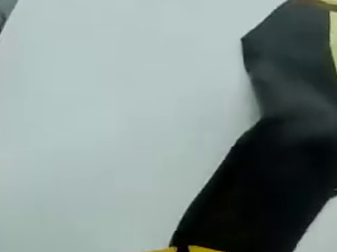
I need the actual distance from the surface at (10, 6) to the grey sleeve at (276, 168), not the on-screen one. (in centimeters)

about 232.6 centimeters

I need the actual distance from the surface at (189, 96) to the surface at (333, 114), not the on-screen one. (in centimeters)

about 10.3 centimeters

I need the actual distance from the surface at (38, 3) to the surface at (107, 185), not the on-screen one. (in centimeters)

about 42.1 centimeters

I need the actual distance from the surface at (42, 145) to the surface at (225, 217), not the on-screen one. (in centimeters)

about 15.4 centimeters

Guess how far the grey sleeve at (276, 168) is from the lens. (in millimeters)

about 127 millimeters

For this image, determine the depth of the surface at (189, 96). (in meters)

about 0.197 meters

